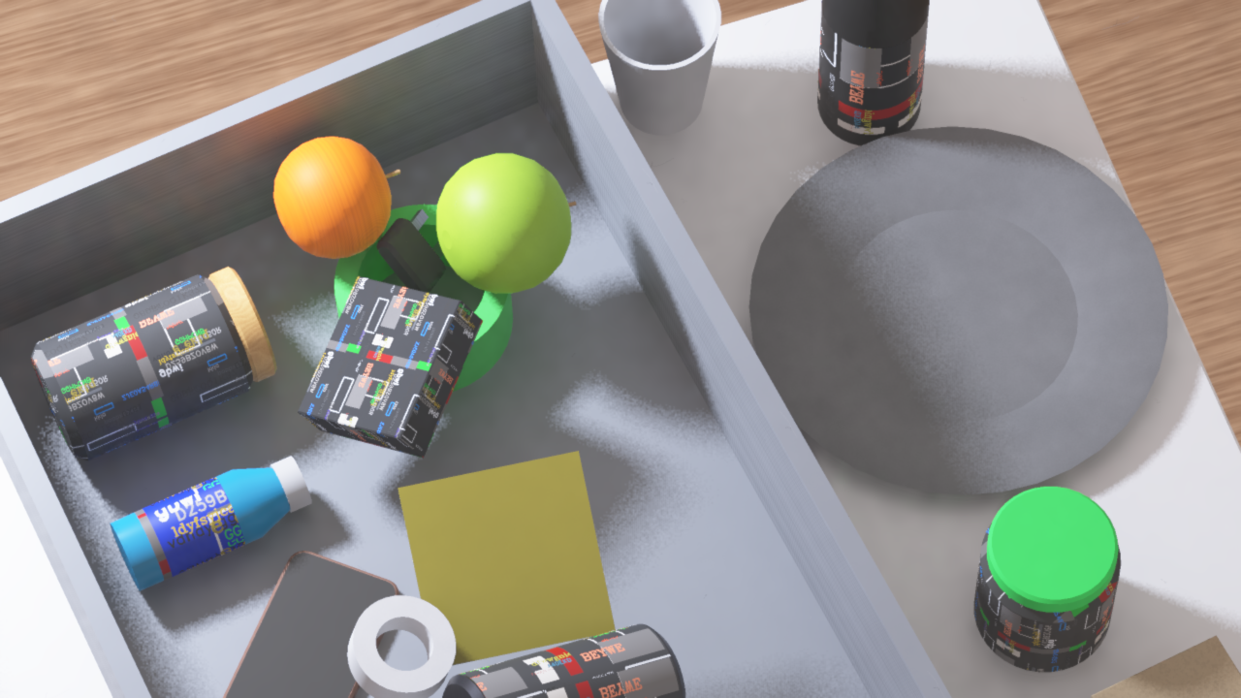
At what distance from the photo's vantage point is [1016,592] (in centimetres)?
234.3

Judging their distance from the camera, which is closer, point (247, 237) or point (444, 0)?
point (247, 237)

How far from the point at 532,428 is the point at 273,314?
17.4 centimetres

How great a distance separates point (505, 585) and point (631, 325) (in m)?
0.24

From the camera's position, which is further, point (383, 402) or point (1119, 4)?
point (1119, 4)

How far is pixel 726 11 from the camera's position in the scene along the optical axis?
135.20 inches

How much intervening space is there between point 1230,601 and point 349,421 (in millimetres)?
517

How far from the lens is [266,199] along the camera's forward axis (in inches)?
100.30

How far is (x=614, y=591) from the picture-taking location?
2.45 metres

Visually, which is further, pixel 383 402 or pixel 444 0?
pixel 444 0

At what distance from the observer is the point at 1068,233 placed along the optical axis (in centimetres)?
254.4

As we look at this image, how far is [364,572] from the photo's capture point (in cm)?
244.6

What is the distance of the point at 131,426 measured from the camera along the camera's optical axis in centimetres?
245.2

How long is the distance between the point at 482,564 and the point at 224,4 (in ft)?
3.91

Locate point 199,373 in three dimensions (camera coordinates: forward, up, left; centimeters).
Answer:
(245.1, -1.4, 24.4)

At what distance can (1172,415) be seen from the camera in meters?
2.50

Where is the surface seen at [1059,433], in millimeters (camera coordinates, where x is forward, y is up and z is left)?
(2479, -50, -257)
